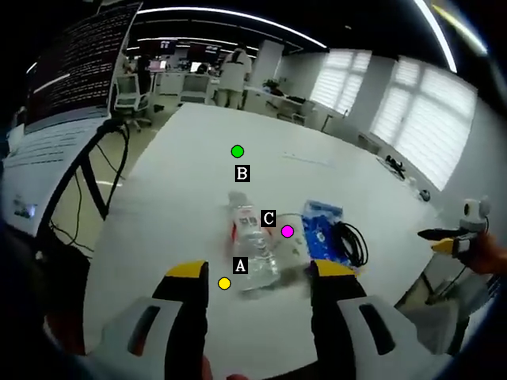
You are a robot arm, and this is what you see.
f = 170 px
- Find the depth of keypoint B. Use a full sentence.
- The estimated depth of keypoint B from the camera is 0.530 meters.
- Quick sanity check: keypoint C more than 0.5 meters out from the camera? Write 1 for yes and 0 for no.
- 0
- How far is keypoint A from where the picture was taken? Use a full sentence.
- Keypoint A appears at a camera distance of 0.207 meters.
